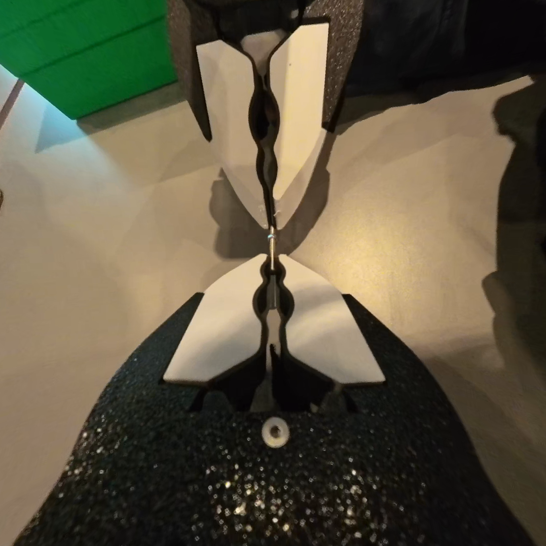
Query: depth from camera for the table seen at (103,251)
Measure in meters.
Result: The depth is 0.196 m.
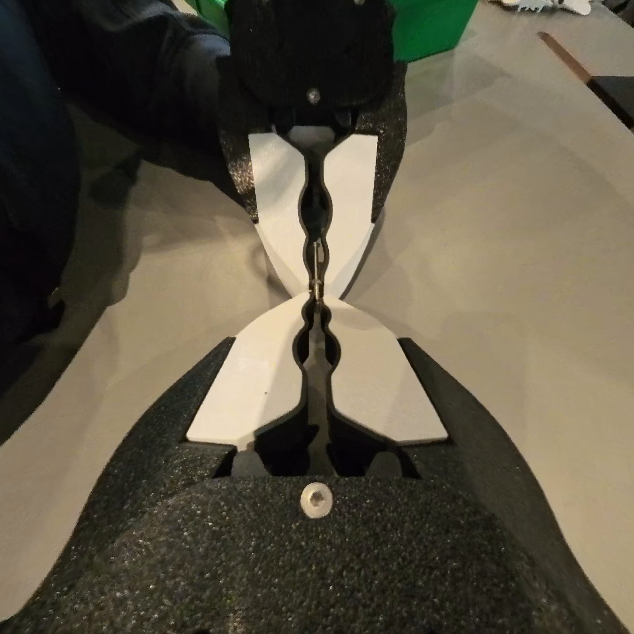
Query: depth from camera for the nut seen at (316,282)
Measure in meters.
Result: The depth is 0.143 m.
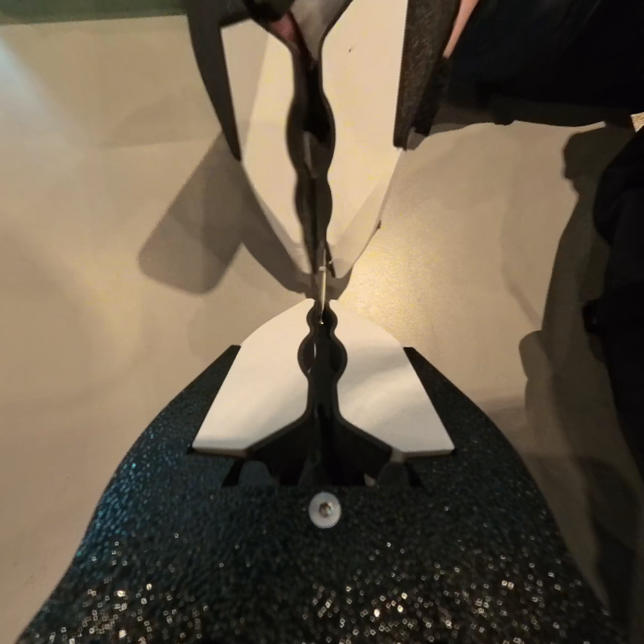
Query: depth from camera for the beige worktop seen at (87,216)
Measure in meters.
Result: The depth is 0.153 m.
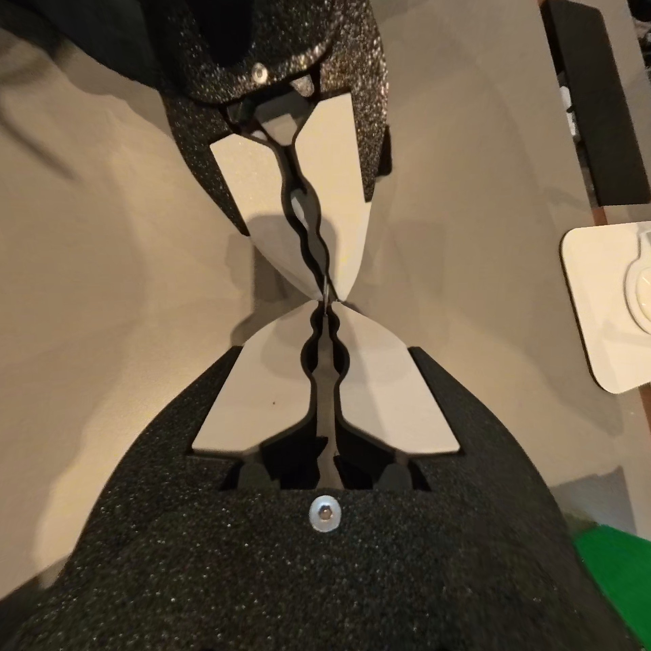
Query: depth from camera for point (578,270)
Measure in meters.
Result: The depth is 0.273 m.
